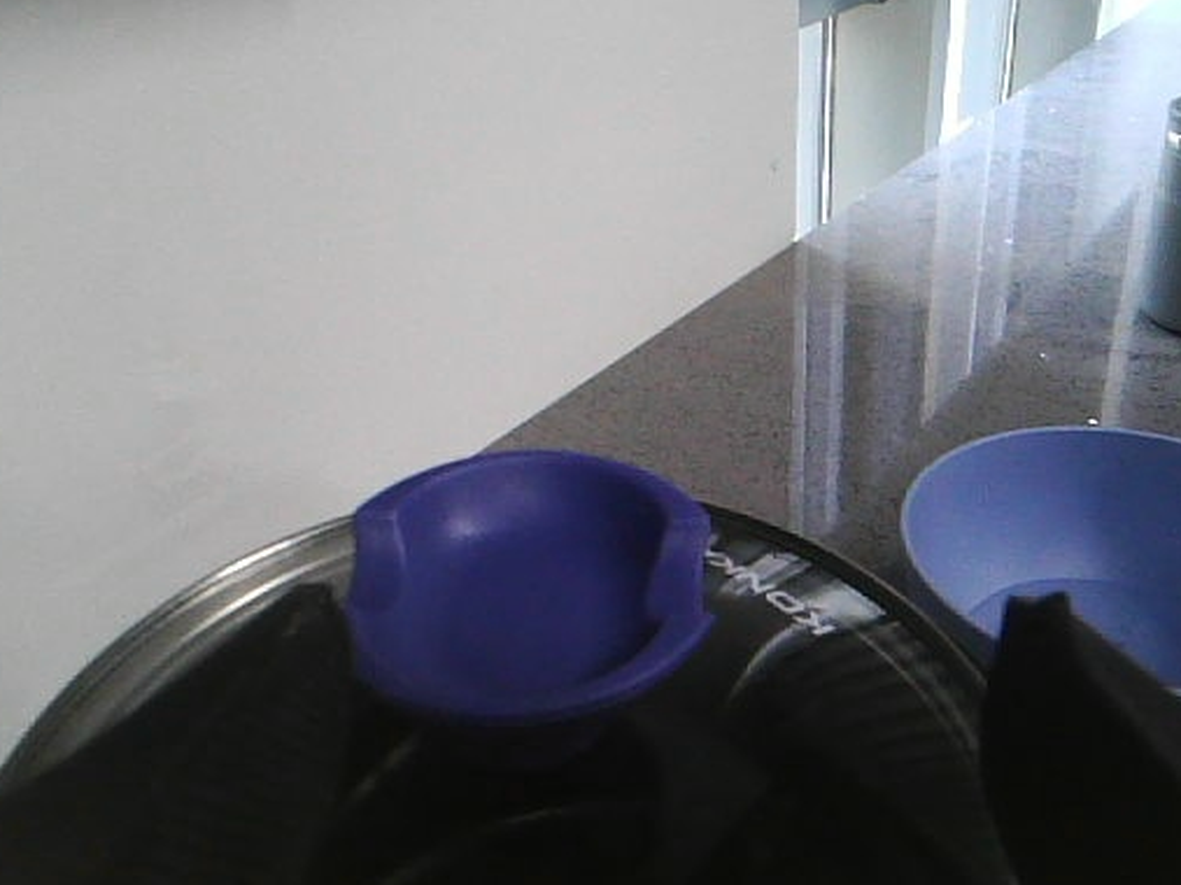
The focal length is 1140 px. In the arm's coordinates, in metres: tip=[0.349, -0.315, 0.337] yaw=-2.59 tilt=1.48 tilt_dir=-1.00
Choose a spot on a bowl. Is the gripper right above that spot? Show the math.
Bowl: pixel (525, 590)
Spot straight below the gripper: below the image
Error right in the image ≈ -0.025 m
Error up in the image ≈ 0.055 m
Image right, in the arm's axes = (cos(yaw), sin(yaw)) = (cos(-2.59), sin(-2.59)) = (-0.852, -0.524)
Image up, in the arm's axes = (-sin(yaw), cos(yaw)) = (0.524, -0.852)
Move = error right · image right + error up · image up = -0.025 · (-0.852, -0.524) + 0.055 · (0.524, -0.852) = (0.050, -0.034) m
Target = tip + move = (0.349, -0.315) + (0.050, -0.034) = (0.399, -0.349) m
Length of the move = √(0.050² + (-0.034)²) = 0.060 m
Lined up (within 0.02 m)? 0.060 ≥ 0.02, so no
